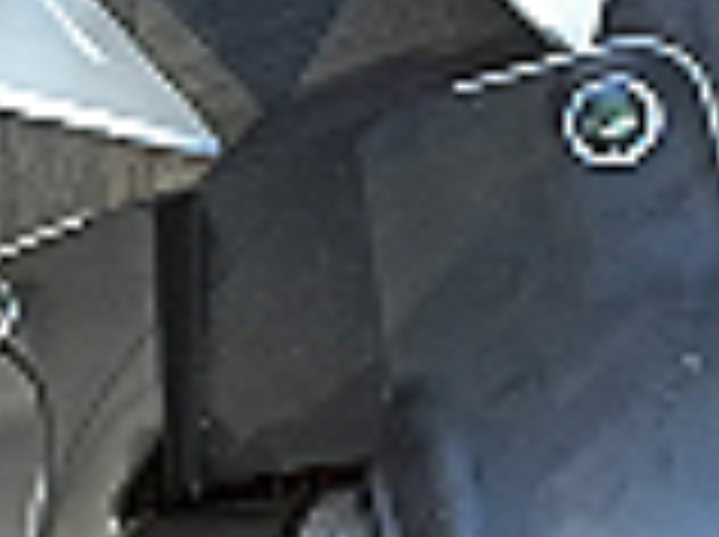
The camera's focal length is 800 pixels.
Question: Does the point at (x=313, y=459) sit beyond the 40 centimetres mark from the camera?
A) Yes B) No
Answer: A) Yes

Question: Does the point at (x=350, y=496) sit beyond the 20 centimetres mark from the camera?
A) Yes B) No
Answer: A) Yes

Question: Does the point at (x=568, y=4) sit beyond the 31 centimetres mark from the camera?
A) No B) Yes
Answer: B) Yes

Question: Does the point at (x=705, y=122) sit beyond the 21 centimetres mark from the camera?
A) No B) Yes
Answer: B) Yes

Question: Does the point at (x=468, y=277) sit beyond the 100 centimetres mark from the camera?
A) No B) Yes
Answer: A) No

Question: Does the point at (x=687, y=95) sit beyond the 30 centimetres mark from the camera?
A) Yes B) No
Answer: A) Yes

